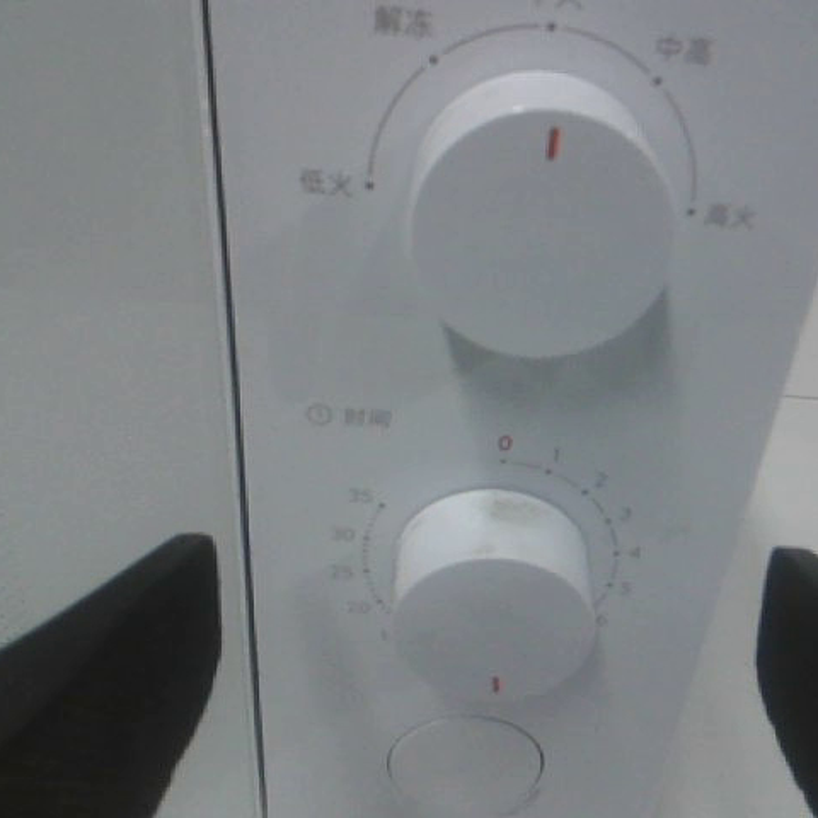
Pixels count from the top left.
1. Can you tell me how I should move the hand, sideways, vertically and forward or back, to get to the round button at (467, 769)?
1.1 centimeters left, then 7.2 centimeters down, then 5.4 centimeters forward
